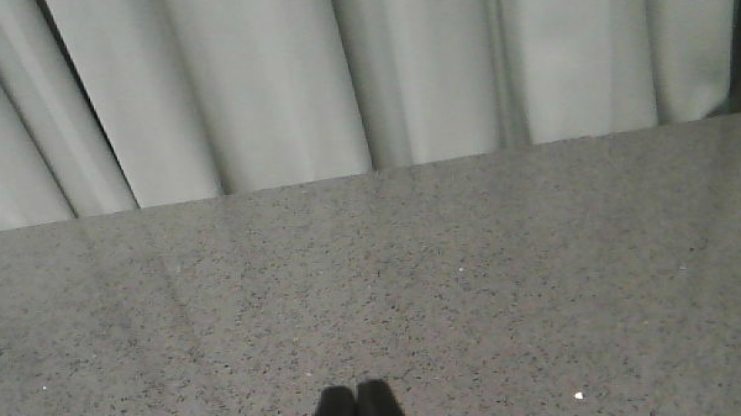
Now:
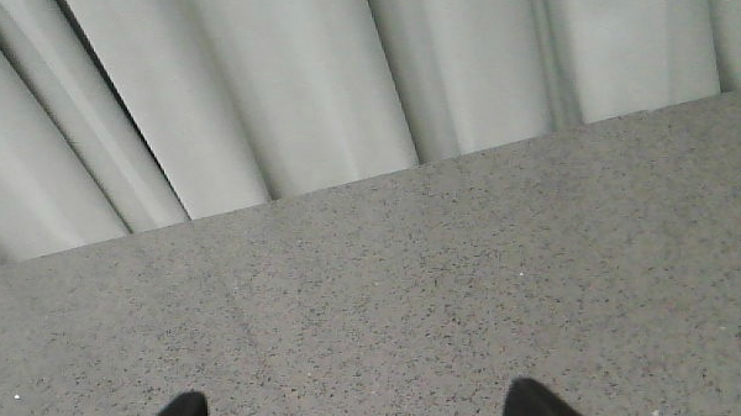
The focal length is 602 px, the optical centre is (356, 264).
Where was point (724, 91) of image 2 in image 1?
[661, 124]
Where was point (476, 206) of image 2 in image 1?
[424, 209]
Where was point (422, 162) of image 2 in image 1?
[376, 168]
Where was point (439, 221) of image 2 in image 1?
[387, 220]
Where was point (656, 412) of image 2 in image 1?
[579, 394]
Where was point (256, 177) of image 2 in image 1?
[210, 170]
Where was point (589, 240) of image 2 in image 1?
[528, 242]
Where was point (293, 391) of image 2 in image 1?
[226, 367]
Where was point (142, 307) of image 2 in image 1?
[79, 286]
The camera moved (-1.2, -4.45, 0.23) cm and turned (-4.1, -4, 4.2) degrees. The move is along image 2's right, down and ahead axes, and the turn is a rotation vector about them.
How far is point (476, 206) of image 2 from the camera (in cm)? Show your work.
In image 1: (424, 209)
Lens distortion: small
With the camera's turn undone = (424, 209) rotated by (4.1, 4, -4.2) degrees = (462, 158)
Parallax in y = 158 - 206 = -48 px
Pixels from centre = 158 - 264 = -106 px
Depth = (focal length * move down - pixels from centre * move ahead) / parallax = (602 * (-4.45) - (-106) * 0.23) / (-48) = (-2678.9 - (-24.38)) / (-48) = -2654.52 / (-48) = 55.3 cm
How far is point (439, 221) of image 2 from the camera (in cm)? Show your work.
In image 1: (387, 220)
Lens distortion: small
With the camera's turn undone = (387, 220) rotated by (4.1, 4, -4.2) degrees = (425, 172)
Parallax in y = 172 - 221 = -49 px
Pixels from centre = 172 - 264 = -92 px
Depth = (focal length * move down - pixels from centre * move ahead) / parallax = (602 * (-4.45) - (-92) * 0.23) / (-49) = (-2678.9 - (-21.16)) / (-49) = -2657.74 / (-49) = 54.2 cm
